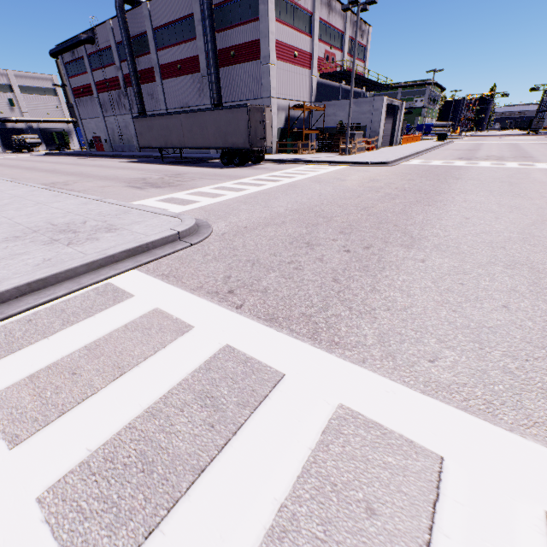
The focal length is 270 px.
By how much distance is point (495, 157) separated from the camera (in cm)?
2133

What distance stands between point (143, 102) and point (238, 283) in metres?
39.9

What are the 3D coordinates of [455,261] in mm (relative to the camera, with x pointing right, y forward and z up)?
(3346, 5016, 212)

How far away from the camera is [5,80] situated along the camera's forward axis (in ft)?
184

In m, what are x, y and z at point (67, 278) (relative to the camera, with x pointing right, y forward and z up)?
(-3.48, 4.62, -0.08)

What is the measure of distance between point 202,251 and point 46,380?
3479 mm

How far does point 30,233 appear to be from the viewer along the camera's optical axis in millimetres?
6391

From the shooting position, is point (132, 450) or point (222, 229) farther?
point (222, 229)

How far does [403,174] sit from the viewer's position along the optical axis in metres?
14.7

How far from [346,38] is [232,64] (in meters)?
17.3

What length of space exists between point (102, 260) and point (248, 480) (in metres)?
4.59

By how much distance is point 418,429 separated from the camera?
2.24 metres

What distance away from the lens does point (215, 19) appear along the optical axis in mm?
25953

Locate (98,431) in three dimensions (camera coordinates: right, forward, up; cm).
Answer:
(-148, 231, -133)

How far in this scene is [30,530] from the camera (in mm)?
1734

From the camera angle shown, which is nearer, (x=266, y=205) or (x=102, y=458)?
(x=102, y=458)

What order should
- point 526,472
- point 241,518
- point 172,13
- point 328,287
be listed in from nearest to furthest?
point 241,518, point 526,472, point 328,287, point 172,13

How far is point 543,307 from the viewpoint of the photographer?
3.70 m

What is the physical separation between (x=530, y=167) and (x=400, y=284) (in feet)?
61.0

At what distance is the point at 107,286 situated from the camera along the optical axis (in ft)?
14.9

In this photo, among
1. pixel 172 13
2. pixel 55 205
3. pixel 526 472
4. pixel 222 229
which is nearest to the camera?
pixel 526 472

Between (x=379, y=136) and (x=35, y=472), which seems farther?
(x=379, y=136)

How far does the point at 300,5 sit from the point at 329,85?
9.14 metres
